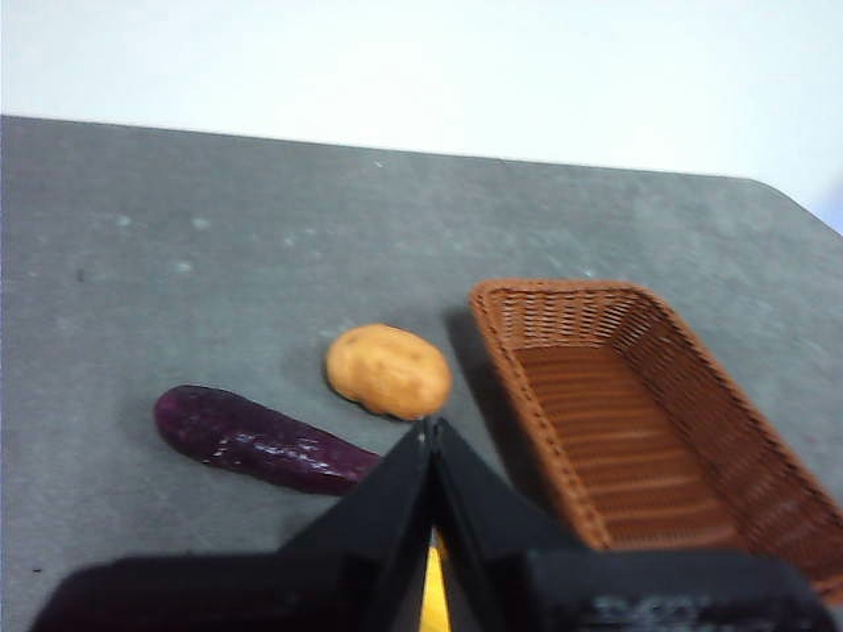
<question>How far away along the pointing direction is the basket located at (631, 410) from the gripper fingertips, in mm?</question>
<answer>~330 mm</answer>
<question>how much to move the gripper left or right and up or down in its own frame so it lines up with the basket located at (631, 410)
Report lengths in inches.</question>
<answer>6.6 in to the right, 7.0 in down</answer>
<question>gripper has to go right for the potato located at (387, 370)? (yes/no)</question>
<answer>no</answer>
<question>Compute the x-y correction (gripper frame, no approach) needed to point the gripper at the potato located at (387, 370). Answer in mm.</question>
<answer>30 mm to the left, 106 mm down</answer>
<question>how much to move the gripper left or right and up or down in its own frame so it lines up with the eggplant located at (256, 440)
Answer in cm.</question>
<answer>10.5 cm to the left, 12.4 cm down</answer>
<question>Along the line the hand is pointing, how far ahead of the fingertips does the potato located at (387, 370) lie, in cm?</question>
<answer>~25.6 cm</answer>
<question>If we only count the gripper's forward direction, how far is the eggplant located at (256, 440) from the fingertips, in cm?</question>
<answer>~19.7 cm</answer>
